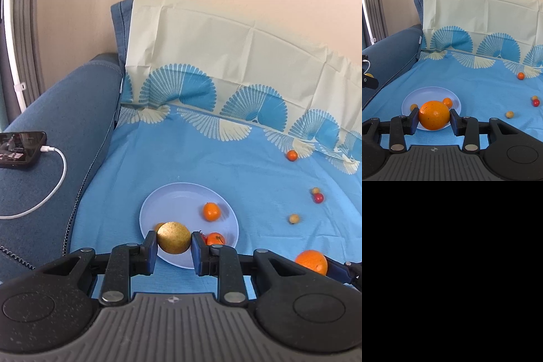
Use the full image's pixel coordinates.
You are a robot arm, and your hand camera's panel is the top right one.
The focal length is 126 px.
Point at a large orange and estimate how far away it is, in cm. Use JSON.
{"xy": [434, 115], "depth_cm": 11.5}
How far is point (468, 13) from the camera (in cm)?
60.8
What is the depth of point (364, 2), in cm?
64.5
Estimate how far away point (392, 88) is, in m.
0.495
